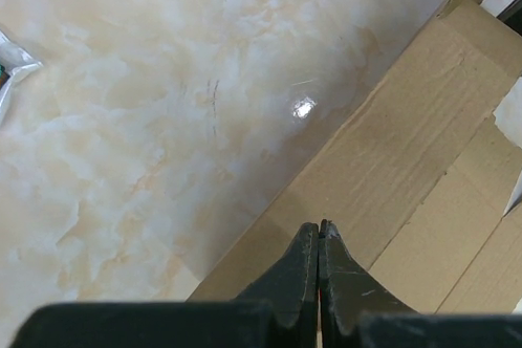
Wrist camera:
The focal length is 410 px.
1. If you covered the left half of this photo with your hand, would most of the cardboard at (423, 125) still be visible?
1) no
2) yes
2
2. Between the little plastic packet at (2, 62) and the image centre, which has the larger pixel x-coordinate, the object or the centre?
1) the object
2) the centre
2
